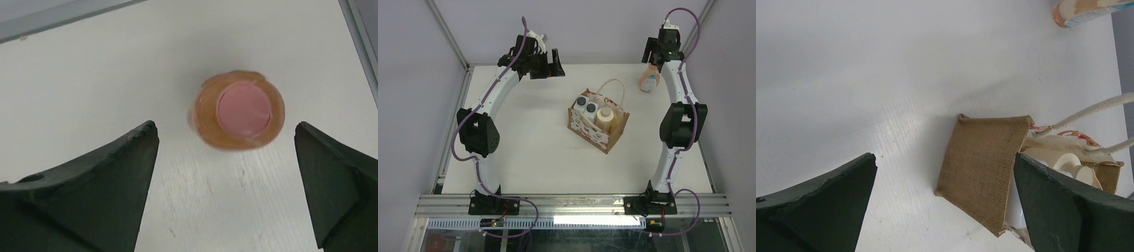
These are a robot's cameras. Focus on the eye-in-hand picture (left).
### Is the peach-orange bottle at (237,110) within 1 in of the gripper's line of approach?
Yes

